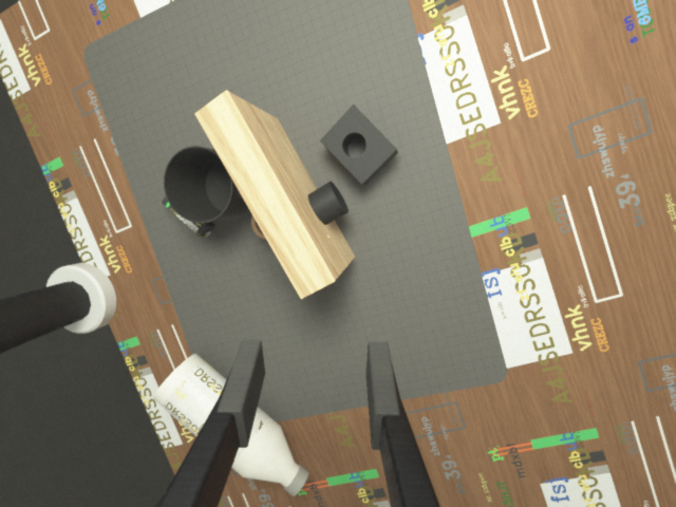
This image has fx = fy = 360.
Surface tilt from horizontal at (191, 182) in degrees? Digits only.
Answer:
86
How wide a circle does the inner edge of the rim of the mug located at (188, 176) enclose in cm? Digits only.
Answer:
7.0
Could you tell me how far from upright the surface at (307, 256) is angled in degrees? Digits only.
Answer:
90
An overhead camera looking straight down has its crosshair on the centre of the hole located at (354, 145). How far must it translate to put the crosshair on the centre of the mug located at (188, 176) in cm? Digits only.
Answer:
15.1
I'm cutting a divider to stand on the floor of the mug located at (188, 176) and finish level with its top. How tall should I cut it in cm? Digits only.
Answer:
6.8
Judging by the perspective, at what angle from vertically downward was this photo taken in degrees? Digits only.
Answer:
15
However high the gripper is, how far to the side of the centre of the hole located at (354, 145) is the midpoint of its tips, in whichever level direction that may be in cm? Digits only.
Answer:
12.0
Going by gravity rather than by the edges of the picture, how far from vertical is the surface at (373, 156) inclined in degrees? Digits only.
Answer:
90
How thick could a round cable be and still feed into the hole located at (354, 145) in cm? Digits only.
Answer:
2.4
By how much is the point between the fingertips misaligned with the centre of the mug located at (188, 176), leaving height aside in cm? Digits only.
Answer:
18.0
